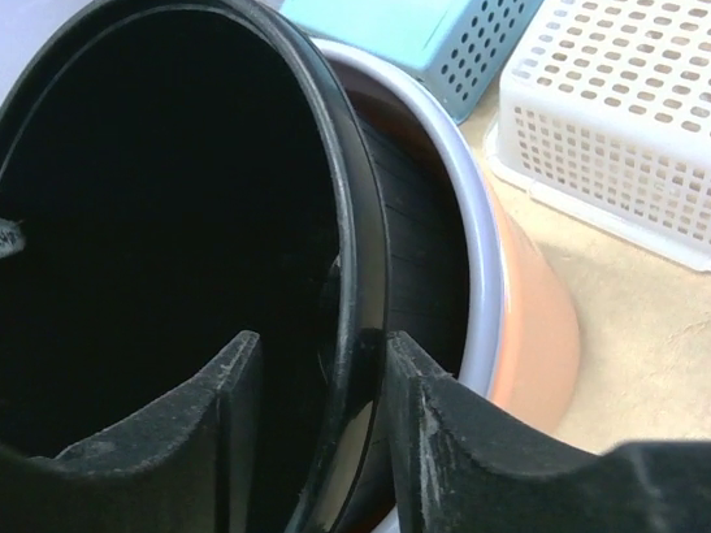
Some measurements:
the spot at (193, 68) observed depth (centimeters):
23.8
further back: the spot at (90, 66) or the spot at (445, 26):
spot at (445, 26)
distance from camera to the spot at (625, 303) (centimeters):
42.6
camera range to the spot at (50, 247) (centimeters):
28.1
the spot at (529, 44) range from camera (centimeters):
39.9
